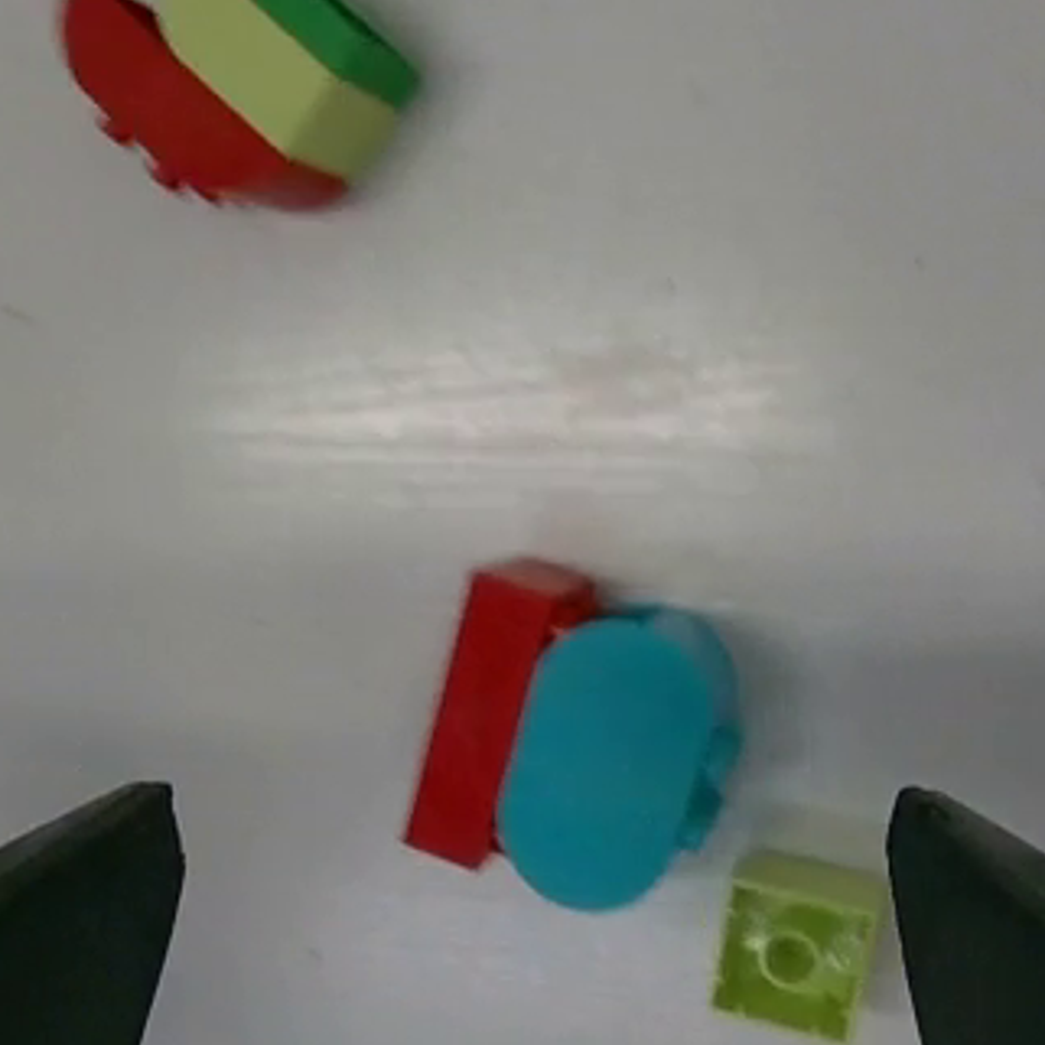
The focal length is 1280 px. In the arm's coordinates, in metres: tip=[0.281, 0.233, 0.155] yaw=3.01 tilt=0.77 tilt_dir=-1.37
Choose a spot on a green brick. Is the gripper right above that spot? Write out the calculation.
Green brick: at (799, 919)
Spot straight below the gripper: (753, 653)
Gap right in the picture ≈ 0.015 m
Gap up in the picture ≈ -0.052 m
Picture right, in the arm's axes = (cos(yaw), sin(yaw)) = (cos(3.01), sin(3.01)) = (-0.991, 0.131)
Picture up, in the arm's axes = (-sin(yaw), cos(yaw)) = (-0.131, -0.991)
Move = gap right · picture right + gap up · picture up = 0.015 · (-0.991, 0.131) + (-0.052) · (-0.131, -0.991) = (-0.008, 0.053) m
Target = tip + move = (0.281, 0.233) + (-0.008, 0.053) = (0.273, 0.286) m
Length of the move = √((-0.008)² + 0.053²) = 0.054 m
Lined up (within 0.02 m)? 0.054 ≥ 0.02, so no
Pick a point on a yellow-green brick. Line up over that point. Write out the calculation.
Yellow-green brick: at (314, 115)
Spot straight below the gripper: (753, 653)
Gap right in the picture ≈ -0.085 m
Gap up in the picture ≈ 0.112 m
Picture right, in the arm's axes = (cos(yaw), sin(yaw)) = (cos(3.01), sin(3.01)) = (-0.991, 0.131)
Picture up, in the arm's axes = (-sin(yaw), cos(yaw)) = (-0.131, -0.991)
Move = gap right · picture right + gap up · picture up = -0.085 · (-0.991, 0.131) + 0.112 · (-0.131, -0.991) = (0.070, -0.122) m
Target = tip + move = (0.281, 0.233) + (0.070, -0.122) = (0.351, 0.111) m
Length of the move = √(0.070² + (-0.122)²) = 0.141 m
Already lined up (within 0.02 m)? 0.141 ≥ 0.02, so no
